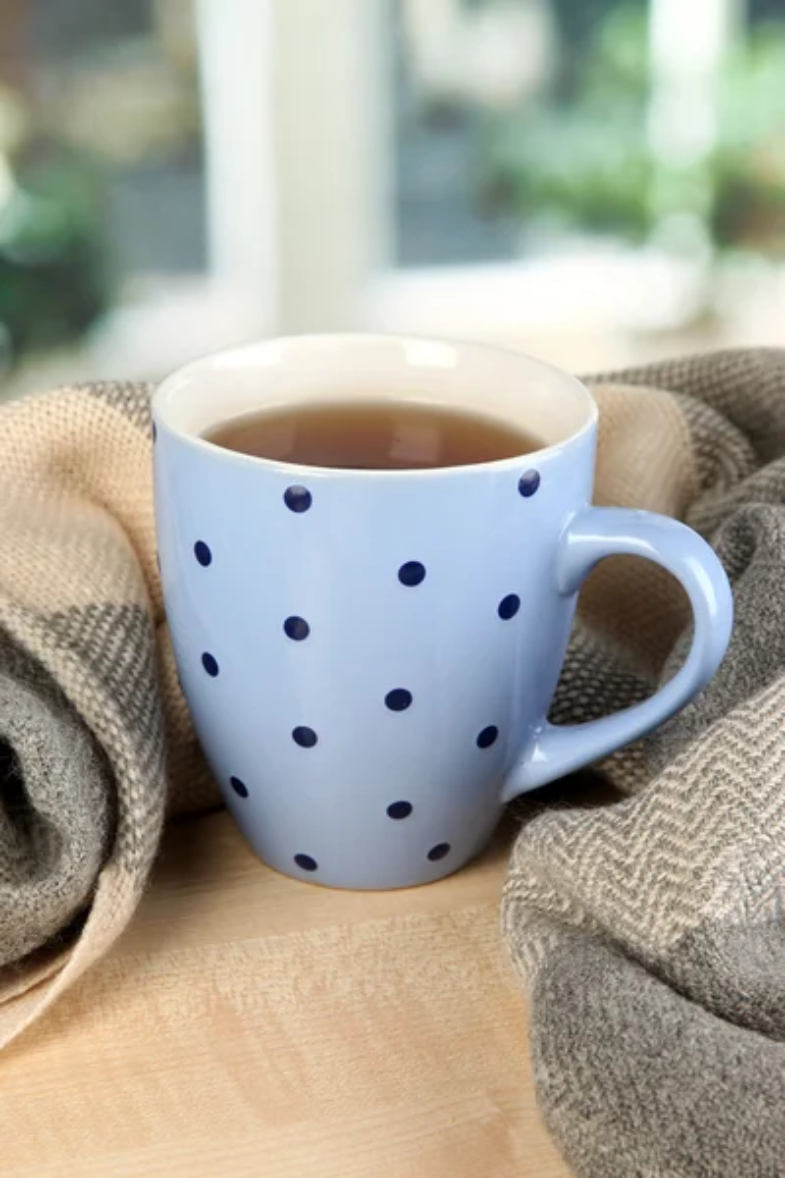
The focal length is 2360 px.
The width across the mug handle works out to 3.7 centimetres.
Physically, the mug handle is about 6.6 centimetres in length.
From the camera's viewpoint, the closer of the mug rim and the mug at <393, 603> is the mug.
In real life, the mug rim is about 9.9 centimetres long.
